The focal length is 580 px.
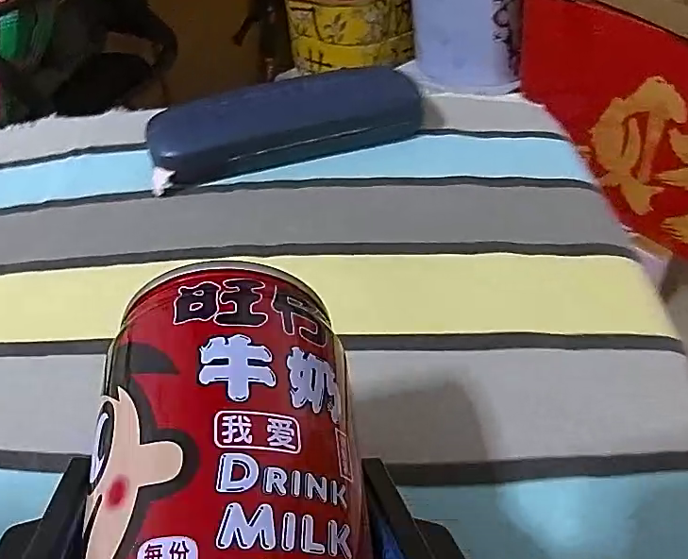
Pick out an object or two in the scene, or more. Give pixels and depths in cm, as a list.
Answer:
- can [229, 507]: 7.2 cm

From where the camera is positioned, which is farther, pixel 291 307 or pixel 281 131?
pixel 281 131

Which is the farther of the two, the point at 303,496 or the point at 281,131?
the point at 281,131

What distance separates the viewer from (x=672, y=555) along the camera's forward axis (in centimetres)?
13.6

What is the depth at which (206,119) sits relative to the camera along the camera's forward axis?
28.0 centimetres

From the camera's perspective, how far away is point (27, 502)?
0.149m

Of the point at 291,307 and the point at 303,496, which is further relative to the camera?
the point at 291,307

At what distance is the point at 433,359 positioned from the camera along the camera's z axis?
0.633 ft

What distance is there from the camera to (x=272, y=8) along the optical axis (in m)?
0.966

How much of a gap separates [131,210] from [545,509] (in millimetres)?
219

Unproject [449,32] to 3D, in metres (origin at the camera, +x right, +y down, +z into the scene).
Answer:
(0.179, -0.382, 0.844)

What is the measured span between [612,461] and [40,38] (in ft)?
2.141

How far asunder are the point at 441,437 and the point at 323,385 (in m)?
0.086

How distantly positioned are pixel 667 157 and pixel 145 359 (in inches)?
31.76

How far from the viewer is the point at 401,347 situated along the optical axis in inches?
7.75

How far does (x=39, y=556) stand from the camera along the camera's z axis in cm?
6.8

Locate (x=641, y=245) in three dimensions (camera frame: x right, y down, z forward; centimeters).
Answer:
(45.1, -5.8, 79.2)

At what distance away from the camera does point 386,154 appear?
0.293 m
